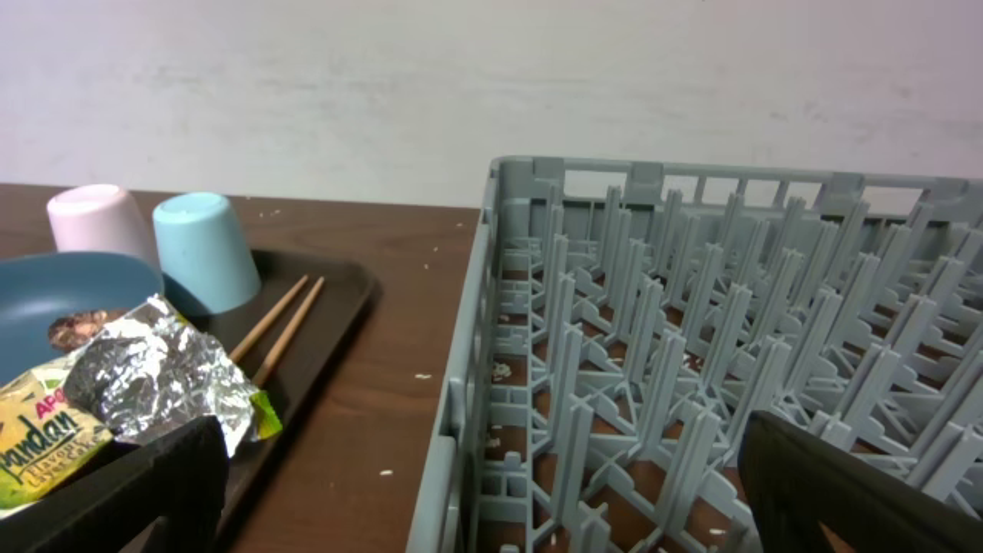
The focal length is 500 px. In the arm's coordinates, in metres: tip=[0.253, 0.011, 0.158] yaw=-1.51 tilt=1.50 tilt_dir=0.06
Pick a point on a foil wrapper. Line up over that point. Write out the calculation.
Foil wrapper: pixel (155, 377)
Going straight down, the gripper lands: below the picture
Gap right in the picture ≈ -0.175 m
Gap up in the picture ≈ 0.134 m
Picture right, in the arm's axes = (cos(yaw), sin(yaw)) = (cos(-1.51), sin(-1.51)) = (0.061, -0.998)
Picture up, in the arm's axes = (-sin(yaw), cos(yaw)) = (0.998, 0.061)
Move = gap right × picture right + gap up × picture up = -0.175 × (0.061, -0.998) + 0.134 × (0.998, 0.061) = (0.123, 0.183) m
New position = tip + move = (0.253, 0.011) + (0.123, 0.183) = (0.376, 0.194) m
Length of the move = √(0.123² + 0.183²) = 0.220 m
Lined up before moving (within 0.02 m)? 0.220 ≥ 0.02, so no
